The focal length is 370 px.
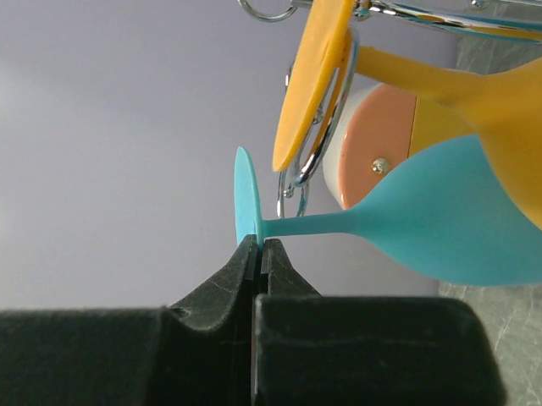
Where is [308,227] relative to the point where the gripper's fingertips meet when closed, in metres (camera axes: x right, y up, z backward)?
(0.018, 0.008, -0.002)

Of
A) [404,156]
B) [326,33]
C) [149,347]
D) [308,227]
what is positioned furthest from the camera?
[404,156]

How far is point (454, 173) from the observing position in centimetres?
14.0

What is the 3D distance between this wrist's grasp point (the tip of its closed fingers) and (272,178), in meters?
0.55

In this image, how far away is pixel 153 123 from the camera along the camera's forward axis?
26.96 inches

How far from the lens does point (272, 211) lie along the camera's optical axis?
2.294 feet

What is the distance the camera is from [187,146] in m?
0.69

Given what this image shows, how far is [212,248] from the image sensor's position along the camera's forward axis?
27.46 inches

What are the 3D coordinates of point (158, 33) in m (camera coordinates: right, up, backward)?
(-0.207, 0.313, -0.678)

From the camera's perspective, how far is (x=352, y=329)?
1.26 inches

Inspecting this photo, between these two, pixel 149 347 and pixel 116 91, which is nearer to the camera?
pixel 149 347

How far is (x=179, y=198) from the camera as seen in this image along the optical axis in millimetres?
692

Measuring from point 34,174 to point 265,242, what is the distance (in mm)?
706

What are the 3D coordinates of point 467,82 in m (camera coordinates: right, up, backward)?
(0.059, 0.036, -0.109)

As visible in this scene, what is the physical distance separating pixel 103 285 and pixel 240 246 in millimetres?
656

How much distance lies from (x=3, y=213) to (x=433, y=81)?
2.619 ft

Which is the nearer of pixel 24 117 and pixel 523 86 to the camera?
pixel 523 86

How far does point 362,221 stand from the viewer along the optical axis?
151 mm

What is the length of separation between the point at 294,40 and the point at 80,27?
39.3cm

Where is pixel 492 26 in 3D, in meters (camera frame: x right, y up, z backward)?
(0.101, 0.081, -0.164)

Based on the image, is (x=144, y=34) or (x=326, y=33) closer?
(x=326, y=33)

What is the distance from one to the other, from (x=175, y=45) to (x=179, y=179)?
0.817 ft

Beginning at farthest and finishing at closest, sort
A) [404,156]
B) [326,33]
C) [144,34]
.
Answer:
1. [144,34]
2. [404,156]
3. [326,33]

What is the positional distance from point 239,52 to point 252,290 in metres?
0.67

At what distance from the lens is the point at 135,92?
681mm

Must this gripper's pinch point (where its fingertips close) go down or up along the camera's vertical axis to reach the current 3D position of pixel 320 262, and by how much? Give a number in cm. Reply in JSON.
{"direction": "down", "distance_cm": 9.6}

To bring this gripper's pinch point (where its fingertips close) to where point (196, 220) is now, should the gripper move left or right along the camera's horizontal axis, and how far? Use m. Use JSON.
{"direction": "left", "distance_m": 0.137}
